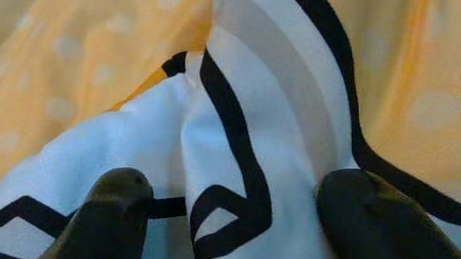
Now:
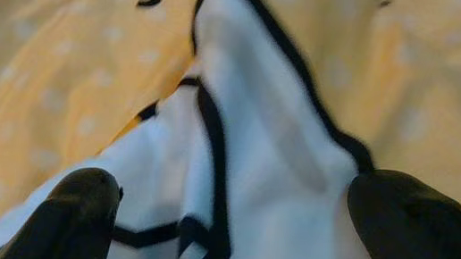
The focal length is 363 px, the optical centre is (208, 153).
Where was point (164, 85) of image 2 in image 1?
[187, 33]
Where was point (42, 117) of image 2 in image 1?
[58, 67]
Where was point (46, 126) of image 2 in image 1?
[61, 76]
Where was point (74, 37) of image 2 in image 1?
out of view
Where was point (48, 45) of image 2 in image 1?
out of view
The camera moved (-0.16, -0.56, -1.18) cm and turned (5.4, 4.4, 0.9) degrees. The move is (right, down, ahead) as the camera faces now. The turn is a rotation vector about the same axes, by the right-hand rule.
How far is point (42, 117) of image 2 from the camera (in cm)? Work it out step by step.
Same point in image 1: (58, 67)
Lens distortion: small
Corrected for the turn = (58, 67) rotated by (-5.4, -4.4, -0.9) degrees = (26, 103)
Disparity in x = 26 - 42 = -16 px
Pixels from centre = 26 - 208 = -182 px
Depth = (focal length * move right - pixels from centre * move ahead) / disparity = (363 * (-0.16) - (-182) * (-1.18)) / (-16) = (-58.08 - 214.76) / (-16) = -272.84 / (-16) = 17.1 cm
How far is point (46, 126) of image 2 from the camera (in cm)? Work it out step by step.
Same point in image 1: (61, 76)
Lens distortion: small
Corrected for the turn = (61, 76) rotated by (-5.4, -4.4, -0.9) degrees = (29, 112)
Disparity in x = 29 - 46 = -17 px
Pixels from centre = 29 - 208 = -179 px
Depth = (focal length * move right - pixels from centre * move ahead) / disparity = (363 * (-0.16) - (-179) * (-1.18)) / (-17) = (-58.08 - 211.22) / (-17) = -269.3 / (-17) = 15.8 cm
